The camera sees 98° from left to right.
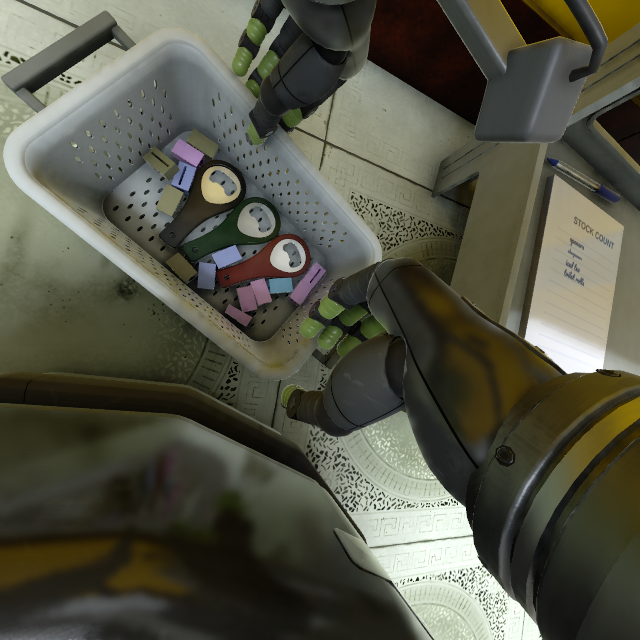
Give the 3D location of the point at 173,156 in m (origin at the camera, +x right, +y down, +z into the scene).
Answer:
(-0.147, -0.164, 0.278)

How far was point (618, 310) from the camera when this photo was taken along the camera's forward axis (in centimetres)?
36.5

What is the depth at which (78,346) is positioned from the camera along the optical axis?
0.254 metres

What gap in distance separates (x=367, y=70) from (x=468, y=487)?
1.570ft

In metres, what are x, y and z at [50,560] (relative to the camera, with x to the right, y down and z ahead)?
(-0.060, 0.053, 0.061)

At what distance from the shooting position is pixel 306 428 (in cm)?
33.4

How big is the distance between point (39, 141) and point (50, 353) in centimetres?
17.0

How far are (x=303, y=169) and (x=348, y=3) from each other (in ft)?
0.411

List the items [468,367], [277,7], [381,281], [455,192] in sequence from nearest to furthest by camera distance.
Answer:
[468,367], [381,281], [277,7], [455,192]

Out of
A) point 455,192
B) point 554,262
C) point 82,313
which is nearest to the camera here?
point 82,313

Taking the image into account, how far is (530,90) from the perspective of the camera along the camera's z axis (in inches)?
3.46

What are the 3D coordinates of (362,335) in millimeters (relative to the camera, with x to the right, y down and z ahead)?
(32, 12, 207)

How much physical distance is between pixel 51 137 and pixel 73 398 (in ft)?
0.575

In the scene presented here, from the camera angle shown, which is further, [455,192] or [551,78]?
[455,192]

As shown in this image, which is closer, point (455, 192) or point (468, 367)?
point (468, 367)

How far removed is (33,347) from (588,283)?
57.7cm

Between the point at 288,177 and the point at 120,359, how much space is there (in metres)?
0.237

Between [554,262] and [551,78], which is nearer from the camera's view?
[551,78]

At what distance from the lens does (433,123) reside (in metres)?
0.408

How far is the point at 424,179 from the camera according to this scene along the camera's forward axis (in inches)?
15.79

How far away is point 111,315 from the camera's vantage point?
264 millimetres

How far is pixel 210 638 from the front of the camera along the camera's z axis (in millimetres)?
67

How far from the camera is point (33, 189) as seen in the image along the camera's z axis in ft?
0.588
